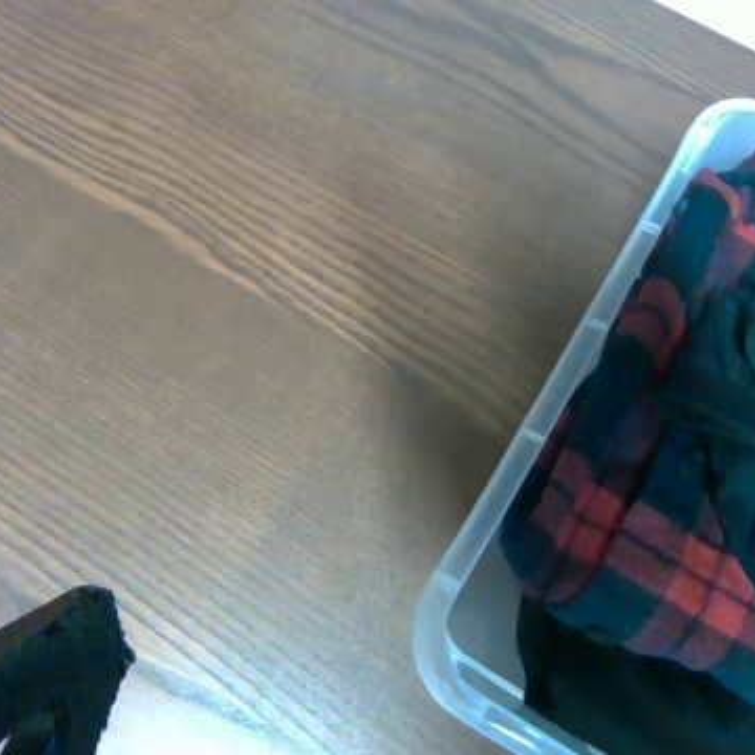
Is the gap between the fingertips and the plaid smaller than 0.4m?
yep
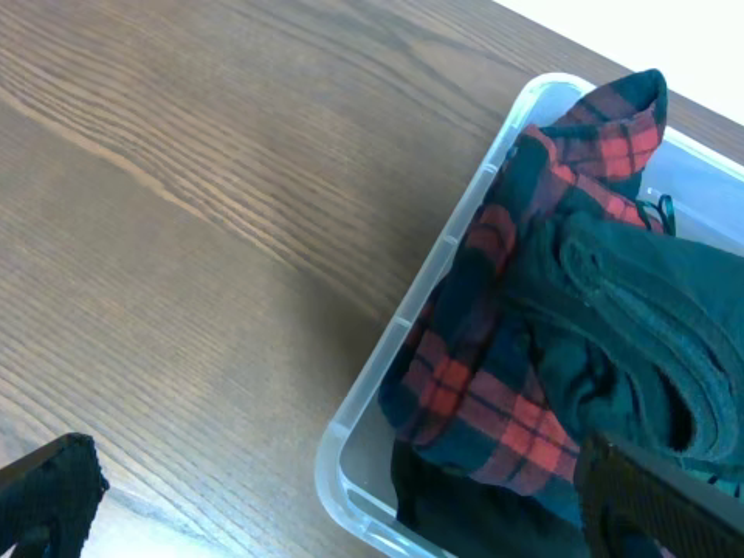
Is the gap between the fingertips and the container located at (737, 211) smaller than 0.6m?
yep
